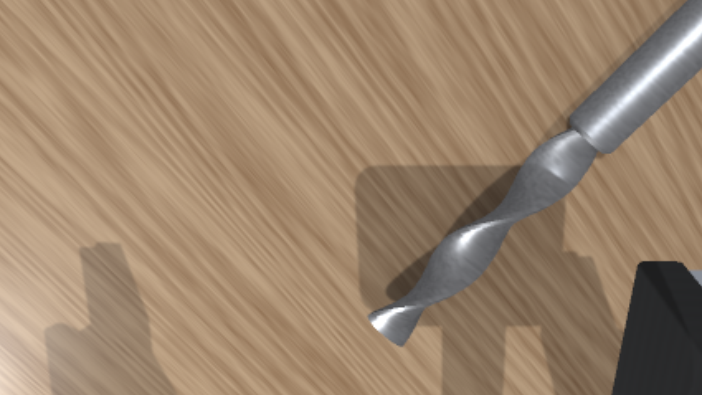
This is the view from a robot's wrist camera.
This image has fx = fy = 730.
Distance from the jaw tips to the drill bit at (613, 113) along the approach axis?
2.4 in
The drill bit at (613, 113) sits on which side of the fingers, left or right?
right
